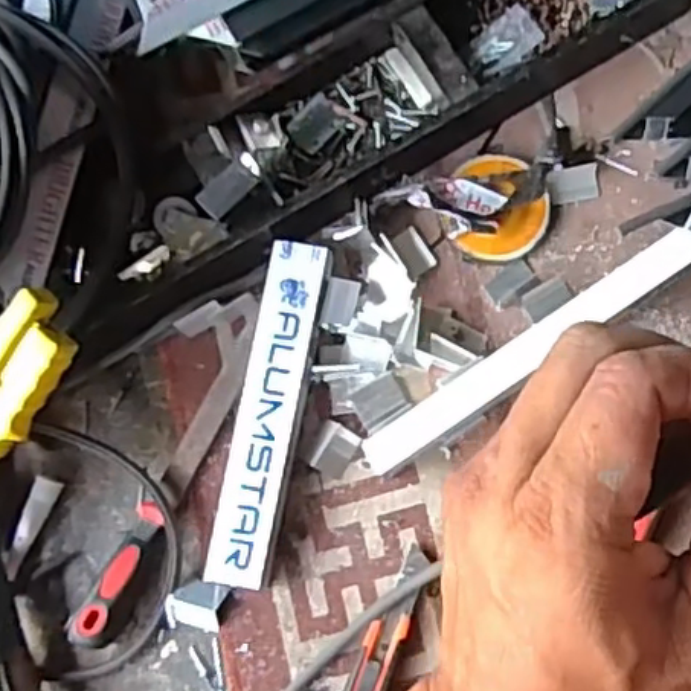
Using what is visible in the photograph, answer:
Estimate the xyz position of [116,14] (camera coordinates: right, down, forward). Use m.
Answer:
(-0.158, -0.235, 0.715)

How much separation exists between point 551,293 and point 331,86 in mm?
233

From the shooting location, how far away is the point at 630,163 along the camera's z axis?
2.124 ft

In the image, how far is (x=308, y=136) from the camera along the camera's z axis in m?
0.700

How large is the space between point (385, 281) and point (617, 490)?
47.1cm

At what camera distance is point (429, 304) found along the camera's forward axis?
657 millimetres

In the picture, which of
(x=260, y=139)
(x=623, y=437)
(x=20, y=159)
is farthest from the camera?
(x=260, y=139)

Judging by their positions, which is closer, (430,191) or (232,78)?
(430,191)

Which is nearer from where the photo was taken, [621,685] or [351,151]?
[621,685]

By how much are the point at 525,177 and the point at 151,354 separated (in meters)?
0.300

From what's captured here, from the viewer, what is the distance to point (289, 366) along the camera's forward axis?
63.9 cm

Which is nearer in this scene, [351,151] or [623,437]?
[623,437]

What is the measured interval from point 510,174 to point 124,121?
0.892ft

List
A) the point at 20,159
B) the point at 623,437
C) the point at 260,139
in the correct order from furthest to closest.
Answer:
1. the point at 260,139
2. the point at 20,159
3. the point at 623,437

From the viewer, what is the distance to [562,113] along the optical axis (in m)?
0.671

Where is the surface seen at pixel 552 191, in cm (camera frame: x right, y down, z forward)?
(15.4, -11.4, 65.9)

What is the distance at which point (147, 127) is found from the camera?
27.33 inches

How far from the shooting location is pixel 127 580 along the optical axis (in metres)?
0.631

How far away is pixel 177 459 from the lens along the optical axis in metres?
0.662

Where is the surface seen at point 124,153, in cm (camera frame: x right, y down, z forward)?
(-14.8, -13.1, 67.8)

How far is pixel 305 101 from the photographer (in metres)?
0.705

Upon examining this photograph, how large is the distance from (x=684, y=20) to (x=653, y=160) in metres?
0.118

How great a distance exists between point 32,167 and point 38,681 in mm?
344
